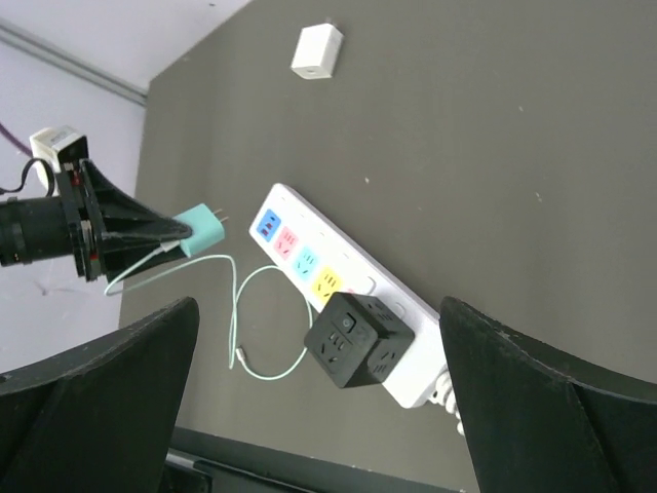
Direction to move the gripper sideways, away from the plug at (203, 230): right.
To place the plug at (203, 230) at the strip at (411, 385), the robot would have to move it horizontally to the right in the image.
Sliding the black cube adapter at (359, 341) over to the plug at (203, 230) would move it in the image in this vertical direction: up.
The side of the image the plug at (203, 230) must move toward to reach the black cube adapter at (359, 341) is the right.
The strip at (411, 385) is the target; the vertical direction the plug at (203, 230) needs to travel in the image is down.
